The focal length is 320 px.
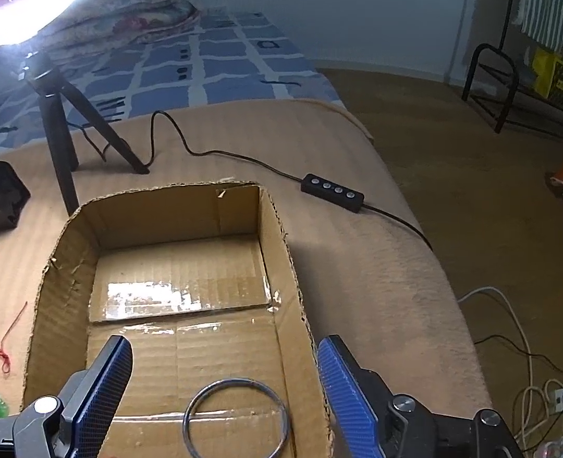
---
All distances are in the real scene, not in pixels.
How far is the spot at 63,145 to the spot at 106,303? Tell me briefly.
My estimate is 17.4 centimetres.
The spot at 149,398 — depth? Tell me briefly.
Somewhere near 19.0 centimetres.
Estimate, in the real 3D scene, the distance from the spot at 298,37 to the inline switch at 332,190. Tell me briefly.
Straight line: 139.8 centimetres.
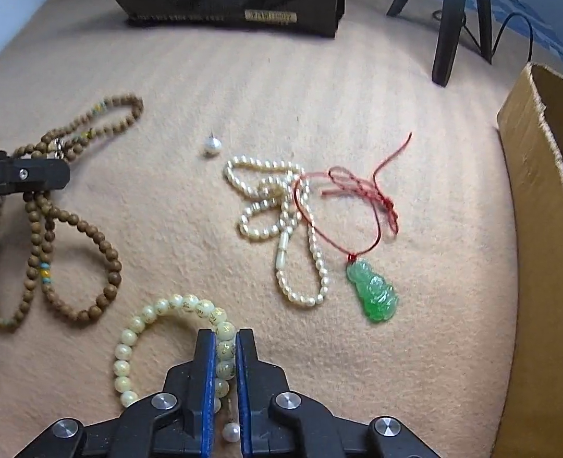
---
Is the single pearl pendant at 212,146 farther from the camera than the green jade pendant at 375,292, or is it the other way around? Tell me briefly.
The single pearl pendant is further away.
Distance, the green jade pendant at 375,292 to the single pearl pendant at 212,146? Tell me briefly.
I'd say 11.8 centimetres.
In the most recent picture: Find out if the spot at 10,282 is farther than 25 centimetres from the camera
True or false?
False
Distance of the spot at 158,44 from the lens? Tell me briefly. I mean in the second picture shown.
Looks like 25.0 centimetres.
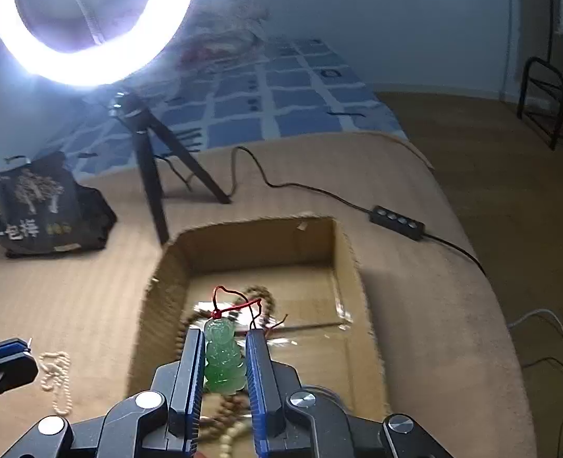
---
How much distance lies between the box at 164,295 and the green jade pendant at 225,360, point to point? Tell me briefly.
18.5 centimetres or so.
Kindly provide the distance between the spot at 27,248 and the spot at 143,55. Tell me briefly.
Around 35.3 centimetres, point to point.
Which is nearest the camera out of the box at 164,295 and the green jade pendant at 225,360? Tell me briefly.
The green jade pendant, by the look of it.
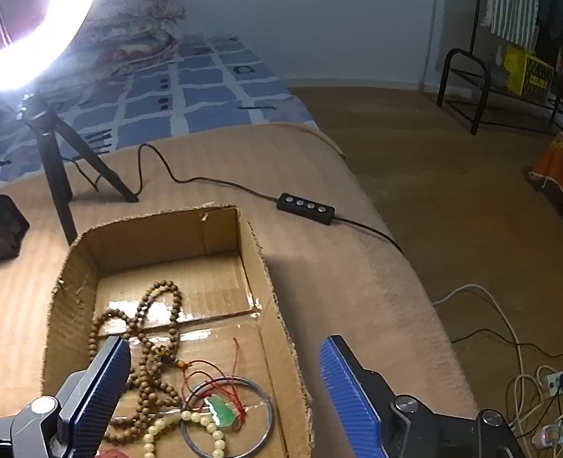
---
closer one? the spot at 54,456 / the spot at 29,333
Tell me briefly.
I'd say the spot at 54,456.
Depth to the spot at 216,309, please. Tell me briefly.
27.9 centimetres or so.
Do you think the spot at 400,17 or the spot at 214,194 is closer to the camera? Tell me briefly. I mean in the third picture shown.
The closer one is the spot at 214,194.
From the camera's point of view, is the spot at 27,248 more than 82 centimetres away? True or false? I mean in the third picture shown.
False
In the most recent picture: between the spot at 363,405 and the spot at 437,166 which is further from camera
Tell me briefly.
I'd go with the spot at 437,166.
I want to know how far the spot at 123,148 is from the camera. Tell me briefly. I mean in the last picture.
Roughly 51.5 centimetres from the viewpoint.
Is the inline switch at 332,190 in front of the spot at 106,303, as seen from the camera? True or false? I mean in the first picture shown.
False
